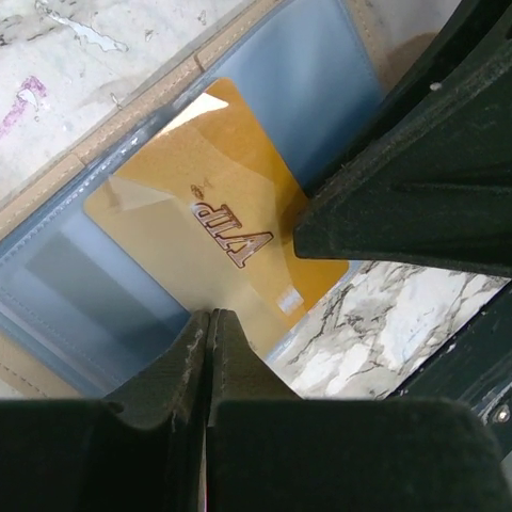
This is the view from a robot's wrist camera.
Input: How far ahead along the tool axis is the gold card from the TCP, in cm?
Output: About 2.1 centimeters
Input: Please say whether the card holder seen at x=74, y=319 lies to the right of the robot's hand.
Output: Nope
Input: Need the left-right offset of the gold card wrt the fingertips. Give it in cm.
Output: Left: 0.5 centimeters
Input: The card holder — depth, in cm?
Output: About 13.9 centimeters
